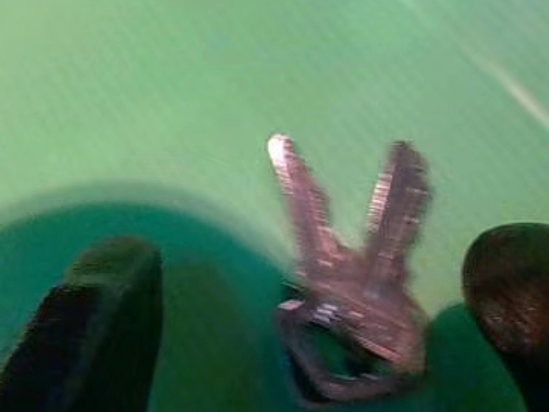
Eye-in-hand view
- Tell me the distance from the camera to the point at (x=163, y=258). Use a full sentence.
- The photo places the point at (x=163, y=258) at a depth of 113 millimetres.
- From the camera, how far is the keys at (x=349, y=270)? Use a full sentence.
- The keys at (x=349, y=270) have a depth from the camera of 107 millimetres.
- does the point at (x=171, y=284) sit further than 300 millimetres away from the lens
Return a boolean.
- false
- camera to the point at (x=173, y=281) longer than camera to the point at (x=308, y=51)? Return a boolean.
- false
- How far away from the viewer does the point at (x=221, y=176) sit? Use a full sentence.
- The photo places the point at (x=221, y=176) at a depth of 120 millimetres.
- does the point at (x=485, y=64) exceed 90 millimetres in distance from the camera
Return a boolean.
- true
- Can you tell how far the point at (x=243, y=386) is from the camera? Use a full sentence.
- The distance from the camera to the point at (x=243, y=386) comes out to 100 millimetres.
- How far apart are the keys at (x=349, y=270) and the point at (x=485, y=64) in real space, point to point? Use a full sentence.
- The straight-line distance between the keys at (x=349, y=270) and the point at (x=485, y=64) is 53 millimetres.
